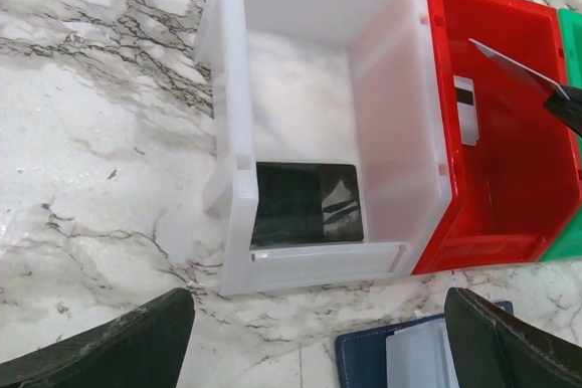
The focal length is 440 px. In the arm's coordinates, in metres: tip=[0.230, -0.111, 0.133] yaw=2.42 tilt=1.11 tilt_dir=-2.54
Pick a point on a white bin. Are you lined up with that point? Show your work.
White bin: at (321, 62)
Spot straight below the gripper: (233, 309)
Error right in the image ~ 0.051 m
Error up in the image ~ 0.170 m
Image right, in the arm's axes = (cos(yaw), sin(yaw)) = (cos(2.42), sin(2.42)) = (-0.751, 0.661)
Image up, in the arm's axes = (-sin(yaw), cos(yaw)) = (-0.661, -0.751)
Move = error right * image right + error up * image up = 0.051 * (-0.751, 0.661) + 0.170 * (-0.661, -0.751) = (-0.151, -0.094) m
Target = tip + move = (0.230, -0.111) + (-0.151, -0.094) = (0.079, -0.205) m
Length of the move = sqrt((-0.151)**2 + (-0.094)**2) = 0.178 m
Lined up (within 0.02 m)? 0.178 >= 0.02, so no
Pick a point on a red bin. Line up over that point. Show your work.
Red bin: at (517, 173)
Spot straight below the gripper: (233, 309)
Error right in the image ~ 0.204 m
Error up in the image ~ 0.105 m
Image right, in the arm's axes = (cos(yaw), sin(yaw)) = (cos(2.42), sin(2.42)) = (-0.751, 0.661)
Image up, in the arm's axes = (-sin(yaw), cos(yaw)) = (-0.661, -0.751)
Move = error right * image right + error up * image up = 0.204 * (-0.751, 0.661) + 0.105 * (-0.661, -0.751) = (-0.223, 0.056) m
Target = tip + move = (0.230, -0.111) + (-0.223, 0.056) = (0.007, -0.055) m
Length of the move = sqrt((-0.223)**2 + 0.056**2) = 0.230 m
Lined up already (within 0.02 m)? 0.230 >= 0.02, so no
